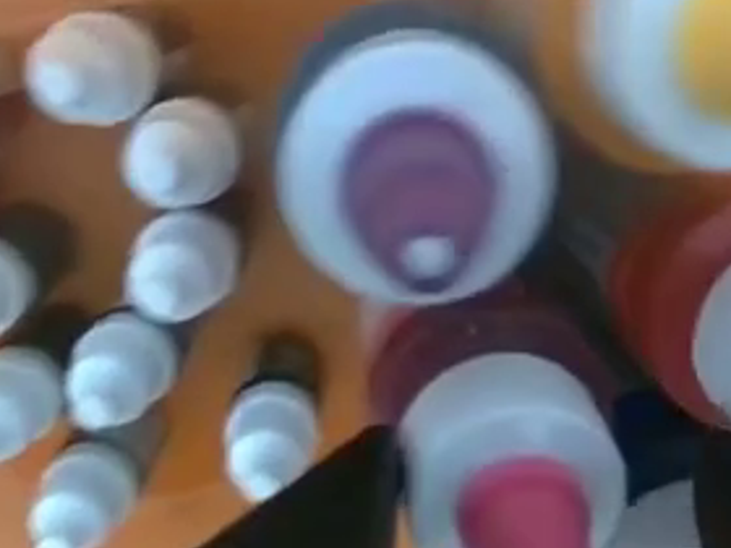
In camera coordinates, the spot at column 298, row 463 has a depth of 15.9 cm.
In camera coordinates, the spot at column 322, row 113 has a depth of 8.4 cm.
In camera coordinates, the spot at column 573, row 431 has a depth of 9.4 cm.
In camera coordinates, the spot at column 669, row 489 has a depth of 11.0 cm.
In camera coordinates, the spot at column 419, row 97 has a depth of 8.3 cm.
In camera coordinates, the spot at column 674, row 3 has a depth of 8.0 cm.
